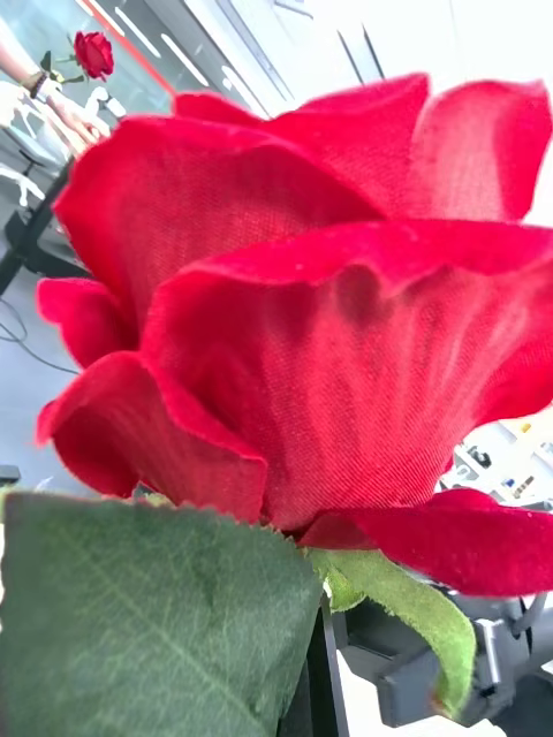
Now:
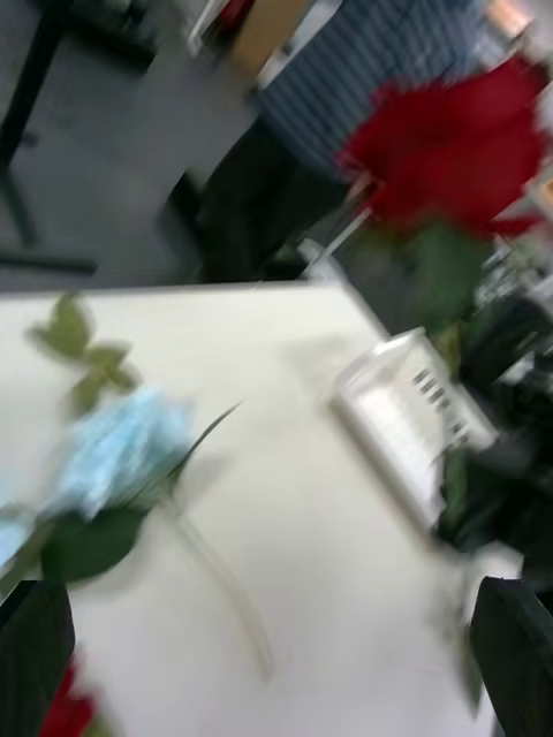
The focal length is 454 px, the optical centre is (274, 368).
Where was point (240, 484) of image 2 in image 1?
out of view
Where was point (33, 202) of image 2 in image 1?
out of view
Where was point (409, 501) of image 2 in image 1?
out of view
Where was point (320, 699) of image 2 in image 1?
out of view
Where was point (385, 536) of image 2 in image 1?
out of view
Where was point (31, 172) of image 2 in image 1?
out of view
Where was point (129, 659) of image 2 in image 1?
out of view
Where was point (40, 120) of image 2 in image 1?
out of view
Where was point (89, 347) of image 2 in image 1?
out of view
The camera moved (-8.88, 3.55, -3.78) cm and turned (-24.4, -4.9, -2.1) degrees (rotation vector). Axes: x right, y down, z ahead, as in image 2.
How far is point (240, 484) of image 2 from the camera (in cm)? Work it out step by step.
In image 1: out of view, so can't triangulate
Depth by eye ≈ 53.4 cm
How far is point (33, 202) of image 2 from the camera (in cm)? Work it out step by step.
In image 1: out of view, so can't triangulate
Depth by eye ≈ 173.6 cm
